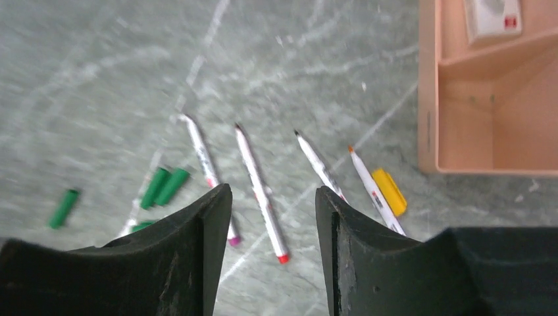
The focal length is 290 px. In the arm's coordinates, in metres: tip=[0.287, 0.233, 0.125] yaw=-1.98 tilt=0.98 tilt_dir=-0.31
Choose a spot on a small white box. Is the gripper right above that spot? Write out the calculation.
Small white box: at (493, 16)
Going straight down, the gripper lands at: (297, 189)
Error right in the picture: about 0.152 m
Error up in the picture: about 0.129 m
Picture right, in the arm's axes = (cos(yaw), sin(yaw)) = (cos(-1.98), sin(-1.98)) = (-0.398, -0.917)
Picture up, in the arm's axes = (-sin(yaw), cos(yaw)) = (0.917, -0.398)
Move = error right * picture right + error up * picture up = 0.152 * (-0.398, -0.917) + 0.129 * (0.917, -0.398) = (0.058, -0.191) m
New position = tip + move = (0.287, 0.233) + (0.058, -0.191) = (0.345, 0.042) m
Distance to move = sqrt(0.058^2 + (-0.191)^2) = 0.200 m
Lined up (within 0.02 m)? 0.200 >= 0.02, so no
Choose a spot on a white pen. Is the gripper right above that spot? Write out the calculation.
White pen: at (272, 225)
Going straight down, the gripper lands at: (297, 189)
Error right in the picture: about -0.022 m
Error up in the picture: about -0.032 m
Picture right, in the arm's axes = (cos(yaw), sin(yaw)) = (cos(-1.98), sin(-1.98)) = (-0.398, -0.917)
Picture up, in the arm's axes = (-sin(yaw), cos(yaw)) = (0.917, -0.398)
Move = error right * picture right + error up * picture up = -0.022 * (-0.398, -0.917) + (-0.032) * (0.917, -0.398) = (-0.021, 0.033) m
New position = tip + move = (0.287, 0.233) + (-0.021, 0.033) = (0.266, 0.266) m
Distance to move = sqrt((-0.021)^2 + 0.033^2) = 0.039 m
Lined up (within 0.02 m)? 0.039 >= 0.02, so no
